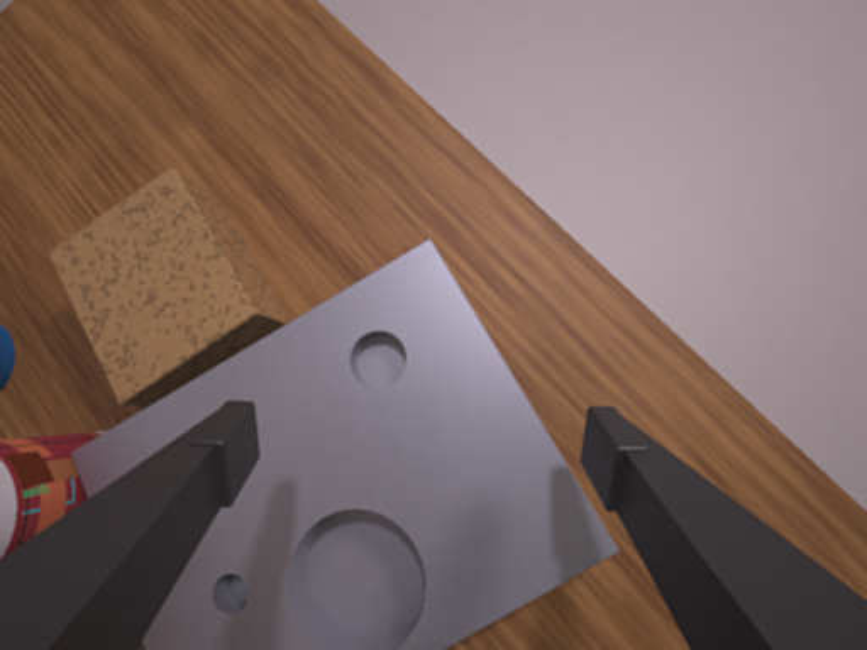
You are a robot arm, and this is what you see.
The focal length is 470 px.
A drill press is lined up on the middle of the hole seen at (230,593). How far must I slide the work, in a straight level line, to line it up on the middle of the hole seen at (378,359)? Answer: 10.9 centimeters
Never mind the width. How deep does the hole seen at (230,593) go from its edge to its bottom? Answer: 1.3 centimeters
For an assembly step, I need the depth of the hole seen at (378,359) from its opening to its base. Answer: 1.0 centimeters
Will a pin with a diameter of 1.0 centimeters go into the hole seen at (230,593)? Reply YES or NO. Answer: YES
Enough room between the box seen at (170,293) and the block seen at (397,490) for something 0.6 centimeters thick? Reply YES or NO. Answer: YES
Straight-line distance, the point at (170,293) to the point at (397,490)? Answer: 14.0 centimeters
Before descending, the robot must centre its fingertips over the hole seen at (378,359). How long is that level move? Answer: 3.6 centimeters
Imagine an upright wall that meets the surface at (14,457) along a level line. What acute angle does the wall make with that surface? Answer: 0°
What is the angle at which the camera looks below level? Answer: 78°
